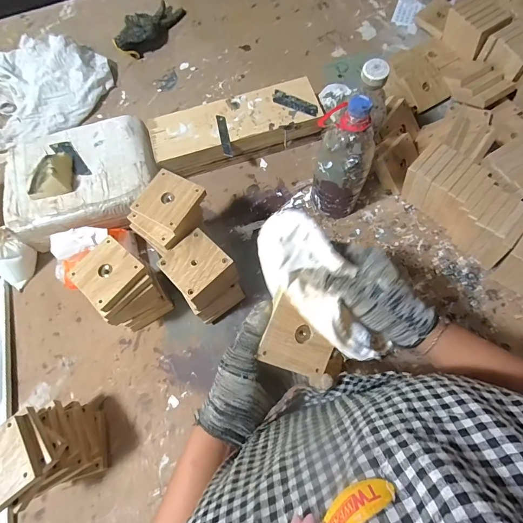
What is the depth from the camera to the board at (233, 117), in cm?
67.8
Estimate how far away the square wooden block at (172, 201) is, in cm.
48.7
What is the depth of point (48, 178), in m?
0.555
